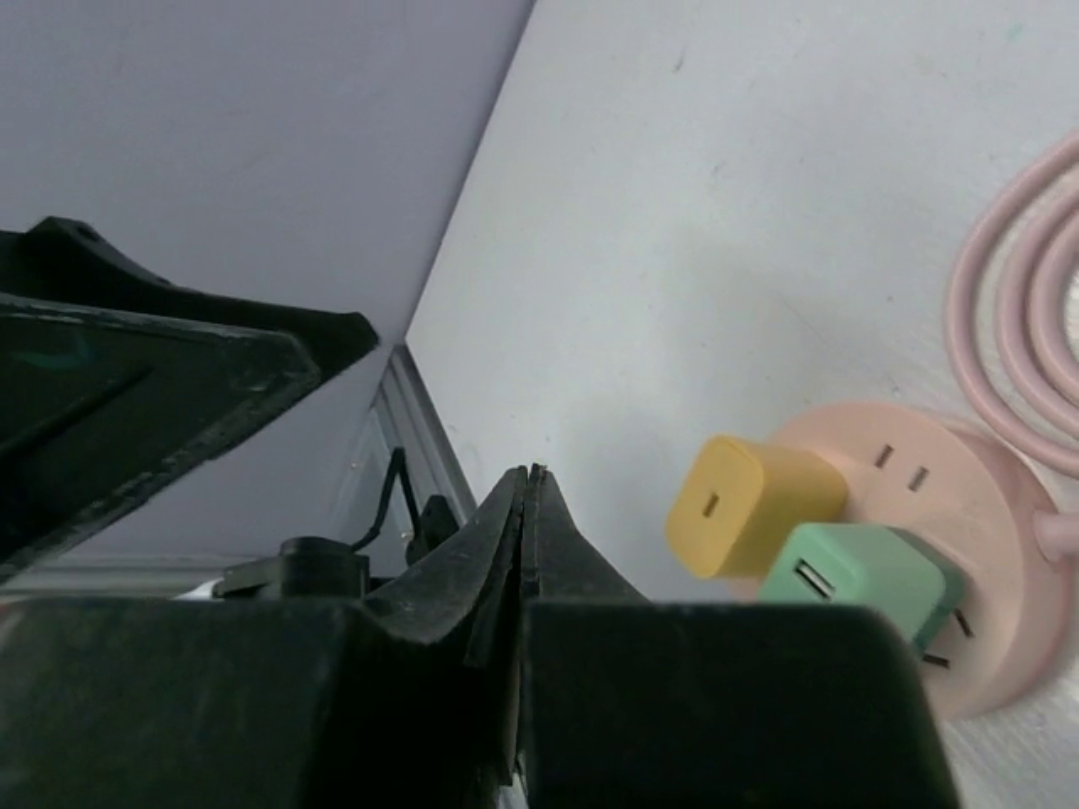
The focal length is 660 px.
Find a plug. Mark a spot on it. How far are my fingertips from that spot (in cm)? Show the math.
Where the fingertips would meet: at (529, 483), depth: about 14.9 cm
Plug: at (747, 492), depth: about 19.1 cm
Ahead = object depth - fingertip depth = 19.1 - 14.9 = 4.2 cm
Right of the fingertips: about 6.2 cm
Down from the fingertips: about 0.8 cm
Distance = sqrt(ahead^2 + right^2 + down^2) = sqrt(4.2^2 + 6.2^2 + 0.8^2) = 7.5 cm
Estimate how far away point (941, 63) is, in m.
0.23
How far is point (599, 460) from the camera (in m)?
0.36
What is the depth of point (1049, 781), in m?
0.18
